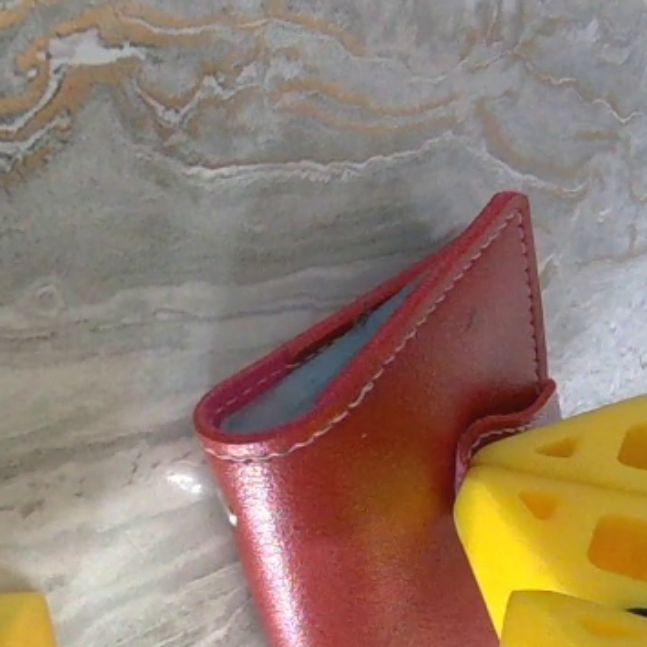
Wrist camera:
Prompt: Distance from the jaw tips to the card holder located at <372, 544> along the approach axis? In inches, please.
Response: 0.7in.

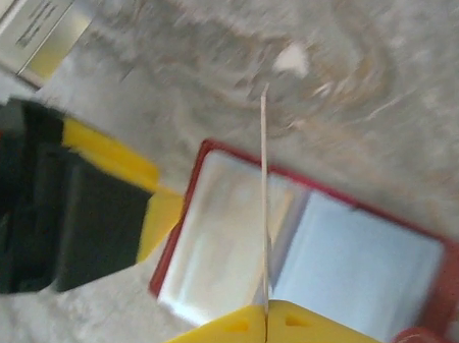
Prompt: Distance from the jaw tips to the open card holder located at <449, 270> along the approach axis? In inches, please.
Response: 2.8in.

